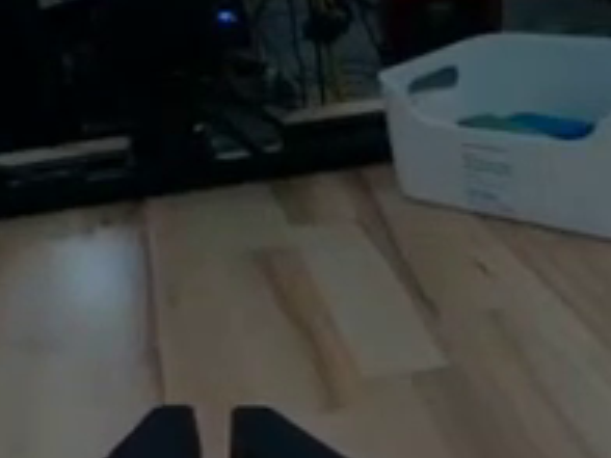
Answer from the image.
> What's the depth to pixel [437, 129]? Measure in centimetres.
66.0 centimetres
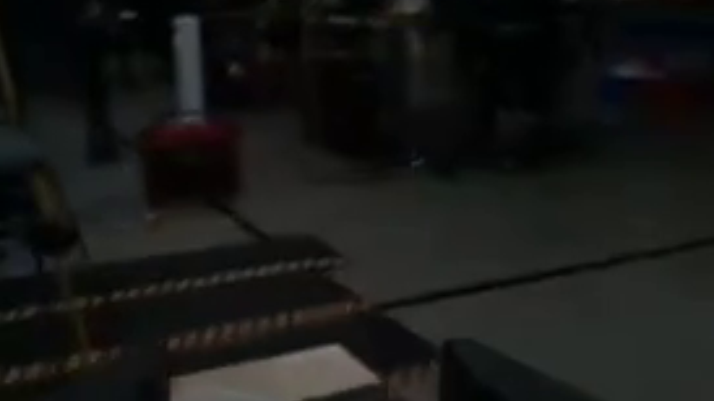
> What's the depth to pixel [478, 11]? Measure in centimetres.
448.4 centimetres
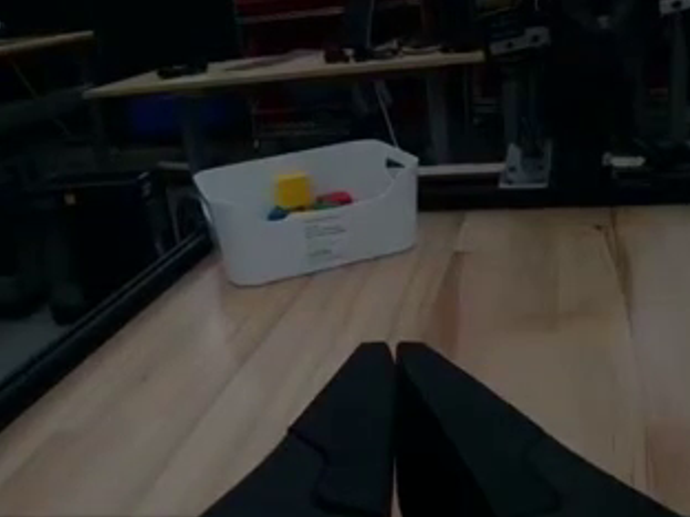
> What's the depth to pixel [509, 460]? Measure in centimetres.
6.9 centimetres
